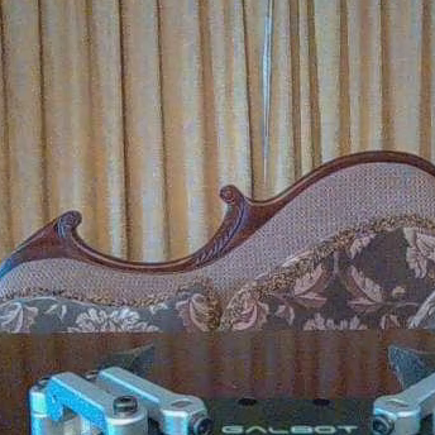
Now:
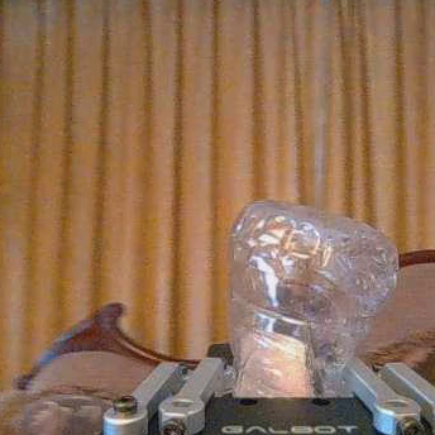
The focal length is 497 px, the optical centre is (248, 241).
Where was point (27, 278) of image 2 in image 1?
out of view
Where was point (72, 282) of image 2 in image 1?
[20, 199]
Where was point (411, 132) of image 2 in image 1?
[354, 43]
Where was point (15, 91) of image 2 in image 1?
out of view
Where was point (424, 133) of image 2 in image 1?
[366, 44]
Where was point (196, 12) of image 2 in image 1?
out of view
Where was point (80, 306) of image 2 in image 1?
[30, 223]
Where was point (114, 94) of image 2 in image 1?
[51, 0]
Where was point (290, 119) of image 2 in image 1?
[236, 29]
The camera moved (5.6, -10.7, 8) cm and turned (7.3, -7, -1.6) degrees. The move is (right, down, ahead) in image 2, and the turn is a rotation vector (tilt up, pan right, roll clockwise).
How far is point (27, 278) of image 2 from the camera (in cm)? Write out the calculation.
Match in image 1: out of view, so can't triangulate
Estimated depth: about 226.2 cm
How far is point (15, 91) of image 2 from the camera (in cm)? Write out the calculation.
Match in image 1: out of view, so can't triangulate
Estimated depth: about 229.1 cm
